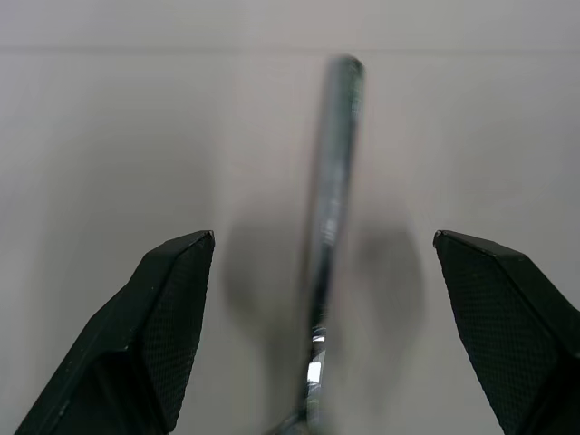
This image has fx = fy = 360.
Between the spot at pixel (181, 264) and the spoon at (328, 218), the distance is 0.051 meters.
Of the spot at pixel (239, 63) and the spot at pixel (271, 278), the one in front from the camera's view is the spot at pixel (271, 278).
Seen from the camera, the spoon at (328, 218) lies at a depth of 0.112 meters.
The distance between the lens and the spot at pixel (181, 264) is 0.076 meters.
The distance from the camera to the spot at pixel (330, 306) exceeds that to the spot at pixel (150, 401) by 0.044 meters.
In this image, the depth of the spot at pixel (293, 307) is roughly 0.105 meters.
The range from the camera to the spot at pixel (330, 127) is 0.121 meters.
